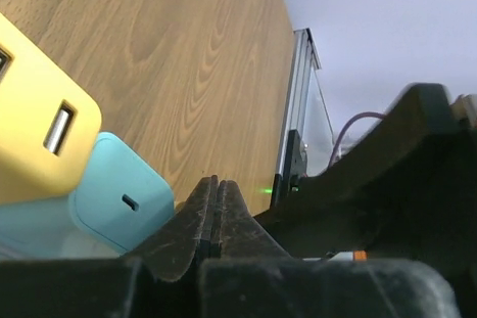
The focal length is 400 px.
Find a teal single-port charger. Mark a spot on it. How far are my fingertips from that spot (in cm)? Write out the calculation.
Where the fingertips would meet: pixel (217, 185), depth ≈ 14.9 cm
Teal single-port charger: pixel (121, 201), depth ≈ 10.7 cm
Forward = object depth - fingertip depth = 10.7 - 14.9 = -4.2 cm
Right of the fingertips ≈ -2.4 cm
Down from the fingertips ≈ 0.0 cm
Distance = √(forward² + right² + down²) = √((-4.2)² + (-2.4)² + 0.0²) = 4.8 cm
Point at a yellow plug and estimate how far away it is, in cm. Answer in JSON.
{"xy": [2, 128], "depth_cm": 7.3}
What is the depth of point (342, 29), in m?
0.67
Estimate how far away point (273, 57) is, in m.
0.52
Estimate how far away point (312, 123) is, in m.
0.68
